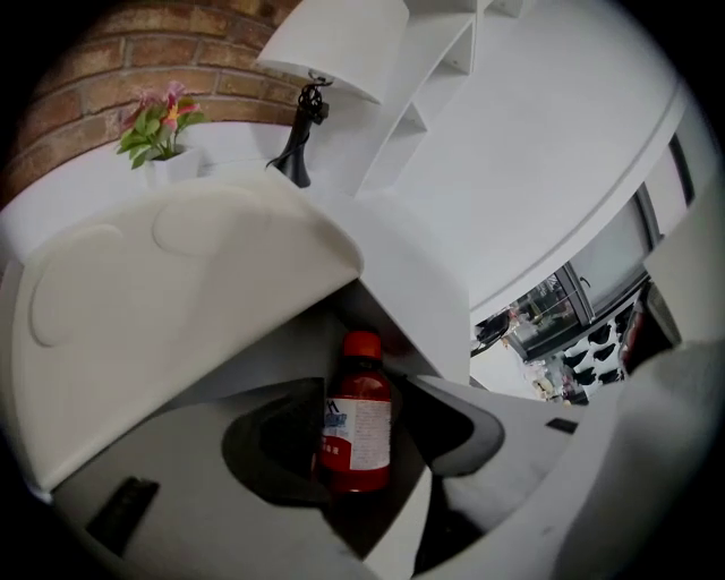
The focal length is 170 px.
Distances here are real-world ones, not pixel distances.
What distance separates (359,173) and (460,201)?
1.459 feet

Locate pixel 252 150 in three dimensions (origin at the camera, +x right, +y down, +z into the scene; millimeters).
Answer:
(-237, -294, 265)

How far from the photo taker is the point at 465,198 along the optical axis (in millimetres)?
553

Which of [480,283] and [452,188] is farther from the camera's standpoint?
[480,283]

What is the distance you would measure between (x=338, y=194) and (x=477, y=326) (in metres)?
1.05

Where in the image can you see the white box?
(193, 283)

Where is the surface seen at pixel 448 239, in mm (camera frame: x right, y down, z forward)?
(359, -207, 668)

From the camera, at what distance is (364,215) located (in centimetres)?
35.7

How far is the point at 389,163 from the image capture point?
20.36 inches

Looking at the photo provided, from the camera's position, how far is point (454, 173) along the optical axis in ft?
1.68

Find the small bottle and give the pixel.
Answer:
[357, 423]

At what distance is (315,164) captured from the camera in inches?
14.47

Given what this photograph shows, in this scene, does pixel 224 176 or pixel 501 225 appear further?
pixel 501 225

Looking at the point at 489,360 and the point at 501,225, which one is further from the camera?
the point at 489,360

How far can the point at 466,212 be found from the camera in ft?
1.91

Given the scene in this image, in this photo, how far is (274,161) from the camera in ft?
0.85

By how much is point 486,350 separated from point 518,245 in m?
0.74

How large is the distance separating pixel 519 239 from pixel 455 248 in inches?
11.24

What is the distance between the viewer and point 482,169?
0.47 meters
